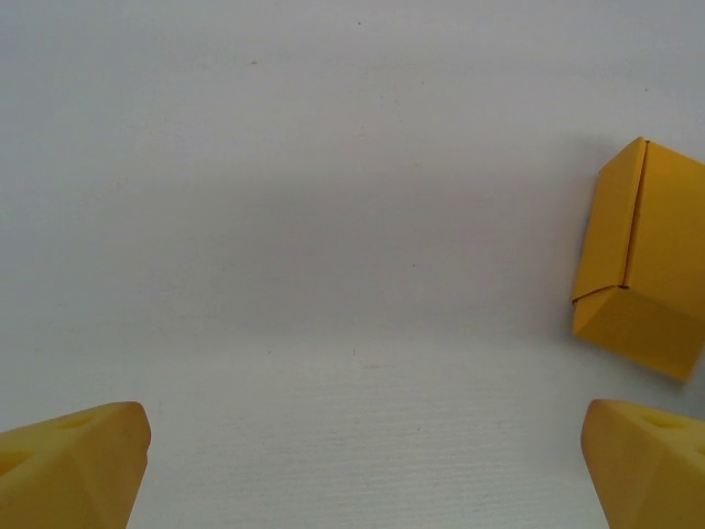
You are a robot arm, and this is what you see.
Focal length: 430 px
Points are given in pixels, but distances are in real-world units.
Input: Next, the distance between the spot at pixel x=562, y=368 and the spot at pixel x=357, y=87. Answer in a sentence.
Output: The distance from the spot at pixel x=562, y=368 to the spot at pixel x=357, y=87 is 8.7 inches.
Input: nearer the camera? the spot at pixel x=597, y=389 or the spot at pixel x=236, y=471
Answer in a sentence.
Output: Between the spot at pixel x=597, y=389 and the spot at pixel x=236, y=471, the one that comes first in depth is the spot at pixel x=236, y=471.
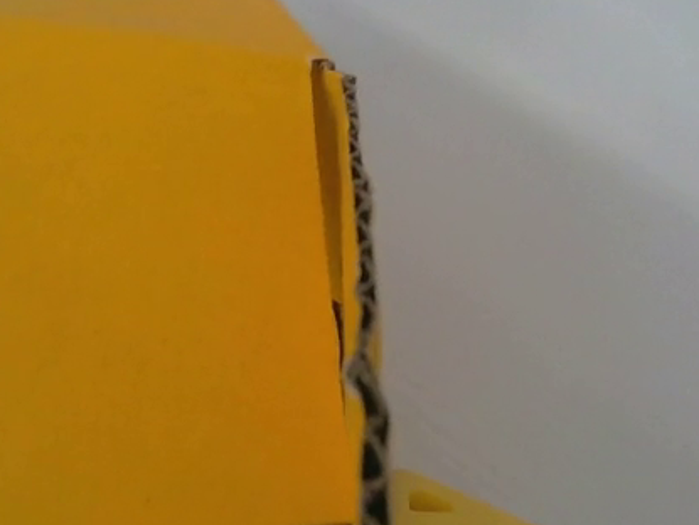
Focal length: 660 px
Input: Next, the distance between the spot at pixel x=110, y=217 and the spot at pixel x=93, y=322. Answer in a sentence.
Output: The distance from the spot at pixel x=110, y=217 to the spot at pixel x=93, y=322 is 0.4 inches.
Input: nearer the camera? the spot at pixel x=563, y=323 or the spot at pixel x=93, y=322
Answer in a sentence.
Output: Between the spot at pixel x=563, y=323 and the spot at pixel x=93, y=322, the one that comes first in depth is the spot at pixel x=93, y=322.
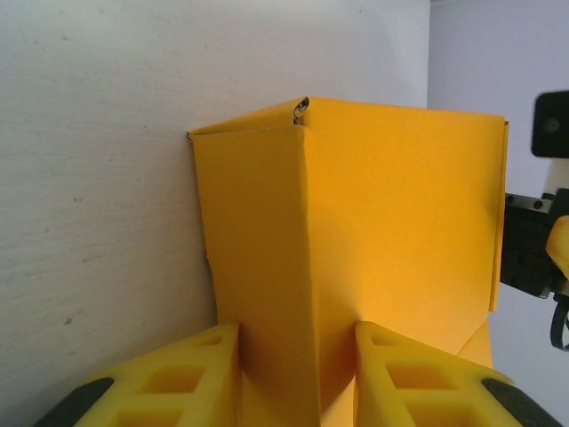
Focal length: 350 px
Input: Next, the distance between the spot at pixel x=65, y=106 and the spot at pixel x=210, y=156. Answer in a sentence.
Output: The distance from the spot at pixel x=65, y=106 to the spot at pixel x=210, y=156 is 1.2 inches.
Input: nearer the camera? the spot at pixel x=85, y=355 or the spot at pixel x=384, y=181
Answer in a sentence.
Output: Between the spot at pixel x=85, y=355 and the spot at pixel x=384, y=181, the one that comes first in depth is the spot at pixel x=85, y=355.
